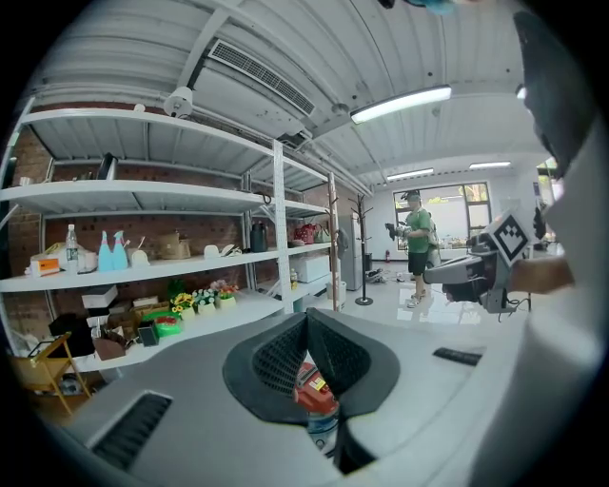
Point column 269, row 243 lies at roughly 1.8 m from the camera.
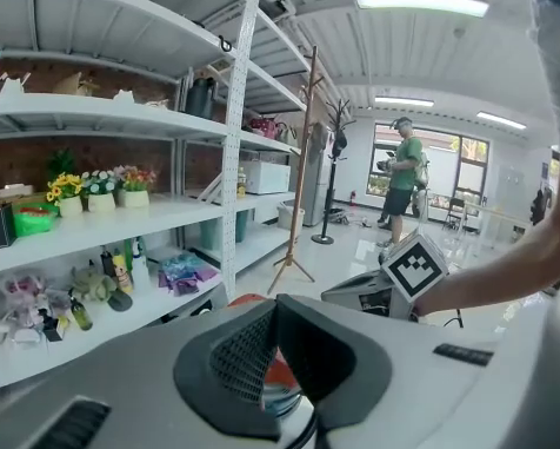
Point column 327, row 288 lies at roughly 1.3 m from the camera.
